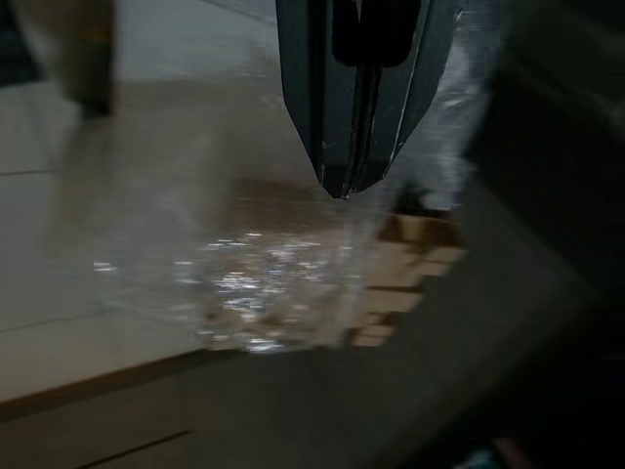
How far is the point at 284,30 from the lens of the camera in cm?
6.8

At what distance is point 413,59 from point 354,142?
0.78 inches

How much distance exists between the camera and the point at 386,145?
0.270 feet

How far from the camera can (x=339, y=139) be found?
80mm

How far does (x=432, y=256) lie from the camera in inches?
22.12

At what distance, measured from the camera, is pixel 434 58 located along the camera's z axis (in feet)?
0.225

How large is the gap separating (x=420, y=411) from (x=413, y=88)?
3.322ft

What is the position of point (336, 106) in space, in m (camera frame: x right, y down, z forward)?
(0.004, -0.026, 0.075)

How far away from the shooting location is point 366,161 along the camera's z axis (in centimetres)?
8.6

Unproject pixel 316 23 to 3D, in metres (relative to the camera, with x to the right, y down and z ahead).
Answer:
(0.001, -0.037, 0.065)

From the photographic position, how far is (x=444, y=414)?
86.9 cm

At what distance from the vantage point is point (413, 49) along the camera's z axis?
6.6 cm

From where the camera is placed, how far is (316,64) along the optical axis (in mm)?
70

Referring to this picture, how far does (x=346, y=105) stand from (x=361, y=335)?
2.299 feet

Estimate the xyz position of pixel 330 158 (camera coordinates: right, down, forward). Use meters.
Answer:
(0.004, -0.019, 0.085)
